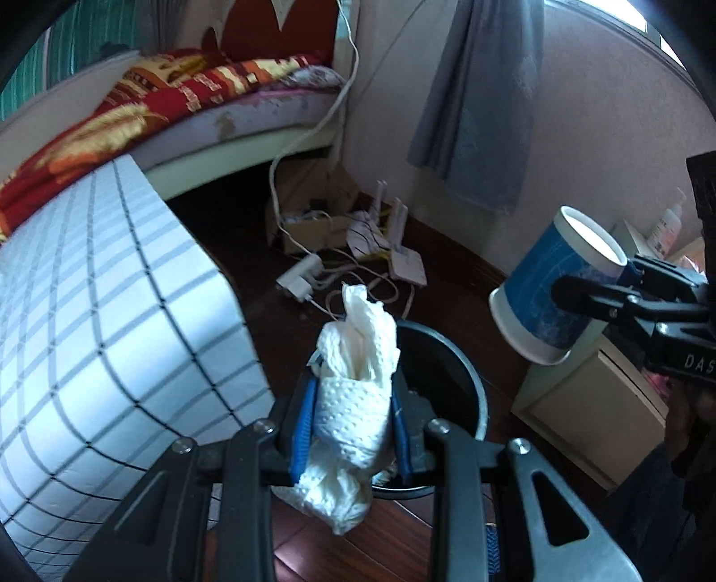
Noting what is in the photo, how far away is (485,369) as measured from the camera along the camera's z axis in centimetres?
62.4

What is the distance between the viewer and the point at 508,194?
486mm

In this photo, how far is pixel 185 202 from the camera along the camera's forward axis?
3.010 ft

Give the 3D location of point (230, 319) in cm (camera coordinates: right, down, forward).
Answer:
(-7.0, 0.8, 14.8)

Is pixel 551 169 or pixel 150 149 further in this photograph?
pixel 551 169

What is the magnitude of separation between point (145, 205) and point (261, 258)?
0.614 m

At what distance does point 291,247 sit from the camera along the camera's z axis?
2.565 feet

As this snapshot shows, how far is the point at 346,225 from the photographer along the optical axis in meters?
0.826

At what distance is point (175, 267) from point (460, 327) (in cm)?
70.4

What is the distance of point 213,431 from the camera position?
18.5cm

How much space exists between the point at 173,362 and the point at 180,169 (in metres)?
0.638

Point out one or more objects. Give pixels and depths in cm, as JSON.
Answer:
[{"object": "black trash bin", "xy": [466, 372], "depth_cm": 34.7}, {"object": "crumpled white paper towel", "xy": [354, 403], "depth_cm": 9.0}]

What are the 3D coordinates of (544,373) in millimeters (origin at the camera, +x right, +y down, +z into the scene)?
(435, 154, 485)

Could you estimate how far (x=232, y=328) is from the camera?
15.1cm

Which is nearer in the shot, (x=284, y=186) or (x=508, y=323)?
(x=508, y=323)

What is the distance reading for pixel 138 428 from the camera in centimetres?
11.5

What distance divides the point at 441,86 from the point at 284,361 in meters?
0.727
